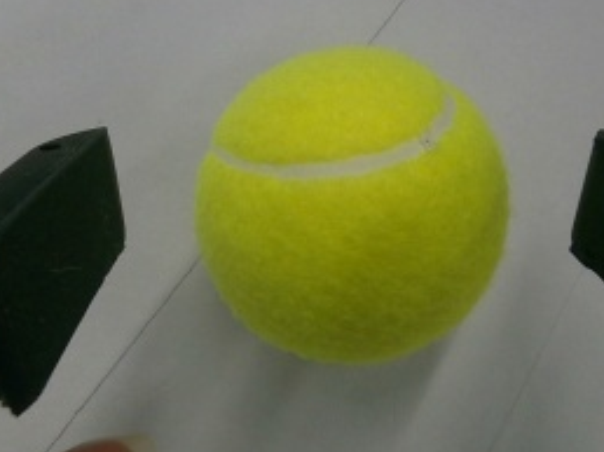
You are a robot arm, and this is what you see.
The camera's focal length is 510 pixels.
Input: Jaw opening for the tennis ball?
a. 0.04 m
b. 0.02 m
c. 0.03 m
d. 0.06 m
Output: d. 0.06 m
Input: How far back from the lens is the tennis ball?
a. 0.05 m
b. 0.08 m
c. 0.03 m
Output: b. 0.08 m
